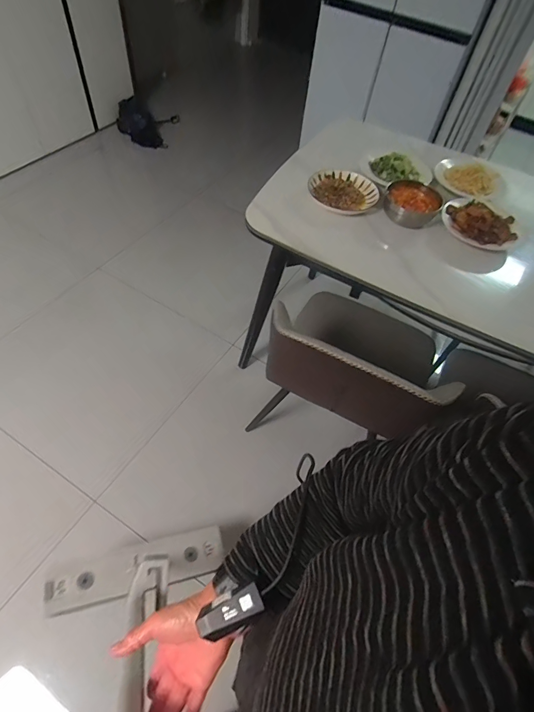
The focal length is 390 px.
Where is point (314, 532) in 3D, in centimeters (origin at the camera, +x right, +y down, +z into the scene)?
(4.9, 18.2, 40.2)

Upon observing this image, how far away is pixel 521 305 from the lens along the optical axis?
111.3 cm

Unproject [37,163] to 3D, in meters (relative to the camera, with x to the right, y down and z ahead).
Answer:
(-1.395, -1.173, 2.370)

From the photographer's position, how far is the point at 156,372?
63.85 inches

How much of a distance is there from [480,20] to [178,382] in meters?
2.03

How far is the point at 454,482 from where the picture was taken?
21.7 cm

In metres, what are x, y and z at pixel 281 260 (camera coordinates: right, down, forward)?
(0.044, -0.295, 1.205)

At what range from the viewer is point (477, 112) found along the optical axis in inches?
81.63

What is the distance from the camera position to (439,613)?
18.9 cm

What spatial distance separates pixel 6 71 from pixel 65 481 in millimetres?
2125

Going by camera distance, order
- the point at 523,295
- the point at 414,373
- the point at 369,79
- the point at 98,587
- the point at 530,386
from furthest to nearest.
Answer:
the point at 369,79, the point at 414,373, the point at 530,386, the point at 523,295, the point at 98,587

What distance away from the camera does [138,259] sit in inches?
83.68

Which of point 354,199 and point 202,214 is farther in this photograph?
point 202,214

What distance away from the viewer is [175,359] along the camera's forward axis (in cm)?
161.9

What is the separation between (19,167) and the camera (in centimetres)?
231.1

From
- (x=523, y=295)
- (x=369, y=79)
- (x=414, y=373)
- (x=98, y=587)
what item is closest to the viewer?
(x=98, y=587)

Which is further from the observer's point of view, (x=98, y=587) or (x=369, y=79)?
(x=369, y=79)

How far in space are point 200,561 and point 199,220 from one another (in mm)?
1710

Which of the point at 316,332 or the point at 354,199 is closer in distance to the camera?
the point at 354,199

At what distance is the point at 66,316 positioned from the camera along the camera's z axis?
6.313ft

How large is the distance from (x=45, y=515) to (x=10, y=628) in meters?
0.33

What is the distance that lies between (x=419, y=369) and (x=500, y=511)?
1250 mm

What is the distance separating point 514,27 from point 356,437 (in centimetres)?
177.6
